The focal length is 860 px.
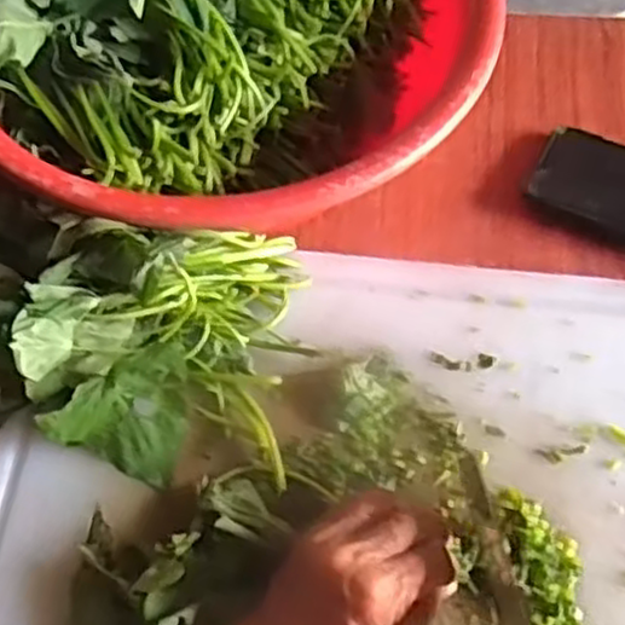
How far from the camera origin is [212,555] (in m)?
0.435

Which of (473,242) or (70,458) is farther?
(473,242)

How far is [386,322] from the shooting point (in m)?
0.531

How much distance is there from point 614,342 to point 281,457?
210 mm

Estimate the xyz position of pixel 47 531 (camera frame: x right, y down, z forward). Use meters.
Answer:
(-0.145, 0.120, 0.462)

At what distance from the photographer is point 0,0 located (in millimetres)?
482

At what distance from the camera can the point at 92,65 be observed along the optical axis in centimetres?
49.1

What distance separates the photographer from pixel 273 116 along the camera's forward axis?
537 millimetres

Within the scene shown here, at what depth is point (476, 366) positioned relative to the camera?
0.515 metres

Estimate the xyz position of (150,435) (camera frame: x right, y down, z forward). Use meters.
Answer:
(-0.092, 0.070, 0.480)

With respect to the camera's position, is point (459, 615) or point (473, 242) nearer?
point (459, 615)

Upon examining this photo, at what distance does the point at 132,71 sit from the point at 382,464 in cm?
27.8

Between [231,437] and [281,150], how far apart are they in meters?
0.187

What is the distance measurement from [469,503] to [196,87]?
0.916 feet

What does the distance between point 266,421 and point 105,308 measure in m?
0.112

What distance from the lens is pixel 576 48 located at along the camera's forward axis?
0.655 m

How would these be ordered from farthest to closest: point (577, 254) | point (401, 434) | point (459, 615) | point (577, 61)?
1. point (577, 61)
2. point (577, 254)
3. point (401, 434)
4. point (459, 615)

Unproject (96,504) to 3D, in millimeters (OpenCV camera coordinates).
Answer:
(-120, 106, 467)

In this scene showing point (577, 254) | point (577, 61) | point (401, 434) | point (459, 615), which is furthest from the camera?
point (577, 61)

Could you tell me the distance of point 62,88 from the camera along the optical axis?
49.9 centimetres

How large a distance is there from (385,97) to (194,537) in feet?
1.015

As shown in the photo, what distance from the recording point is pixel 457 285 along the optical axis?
55.1 centimetres
